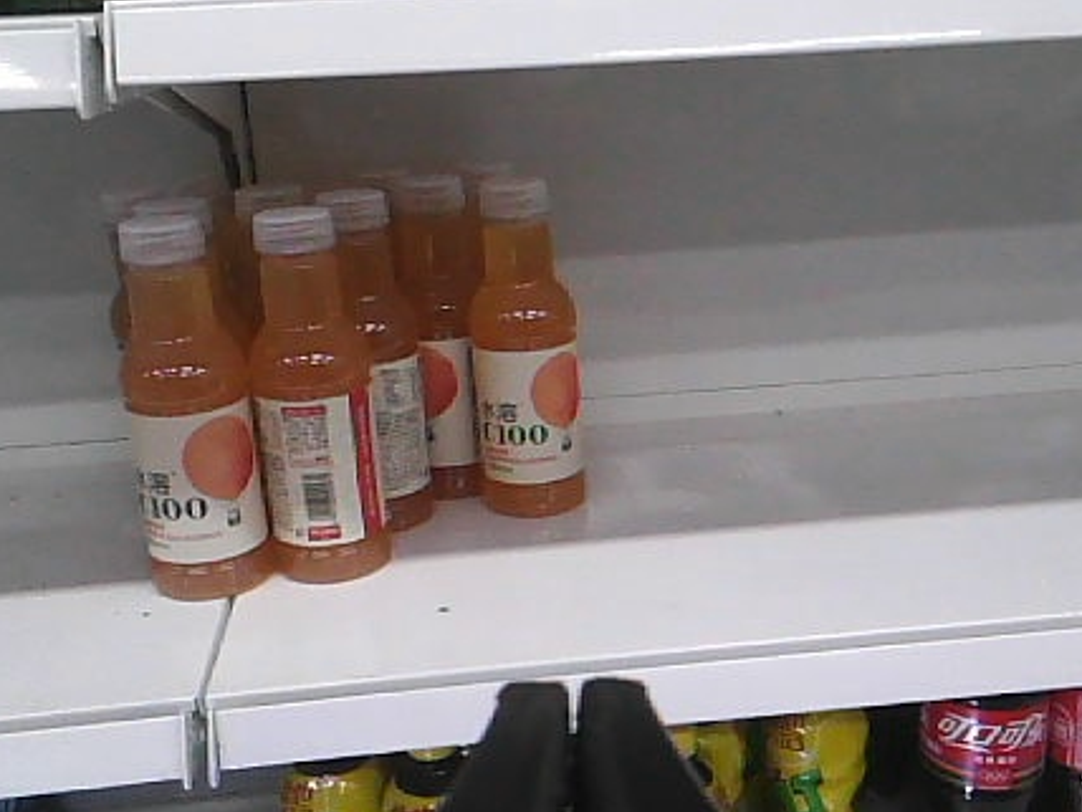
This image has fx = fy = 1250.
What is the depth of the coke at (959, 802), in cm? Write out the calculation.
Real size ~ 6.6 cm
Edge pixels: (922, 801), (1028, 806)
Size in the image = sqrt((1028 - 922)**2 + (806 - 801)**2) = 106 px
Depth = focal length * real size / size in the image = 1250 * 6.6 / 106 = 77.8 cm
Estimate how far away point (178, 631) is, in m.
0.641
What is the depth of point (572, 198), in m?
0.866
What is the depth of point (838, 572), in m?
0.672
